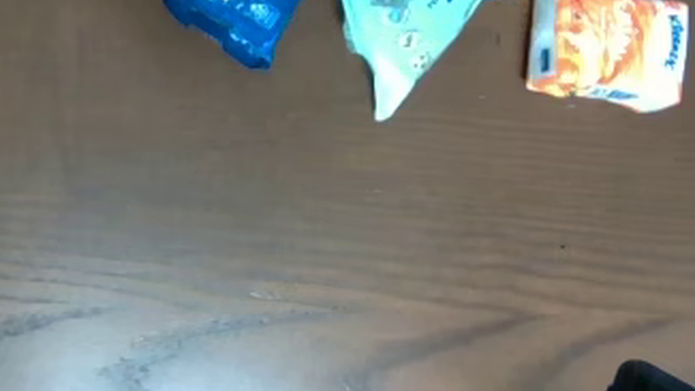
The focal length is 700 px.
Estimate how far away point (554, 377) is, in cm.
37.3
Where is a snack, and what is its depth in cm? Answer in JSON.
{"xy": [608, 37], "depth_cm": 34.5}
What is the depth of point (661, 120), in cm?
38.3
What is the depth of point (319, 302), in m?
0.36
